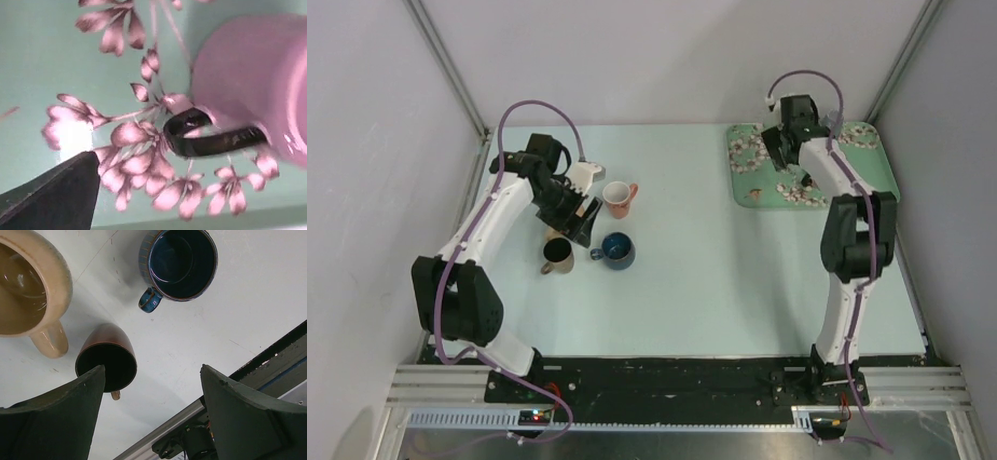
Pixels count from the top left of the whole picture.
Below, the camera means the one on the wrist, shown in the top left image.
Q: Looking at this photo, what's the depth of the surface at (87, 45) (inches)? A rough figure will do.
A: 9
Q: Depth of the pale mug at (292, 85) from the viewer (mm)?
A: 185
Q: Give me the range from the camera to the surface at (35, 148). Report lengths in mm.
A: 240
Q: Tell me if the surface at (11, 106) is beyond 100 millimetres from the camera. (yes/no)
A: Yes
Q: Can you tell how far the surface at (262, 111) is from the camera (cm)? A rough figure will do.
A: 20
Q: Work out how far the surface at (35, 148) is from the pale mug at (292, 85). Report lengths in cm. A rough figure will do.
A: 15
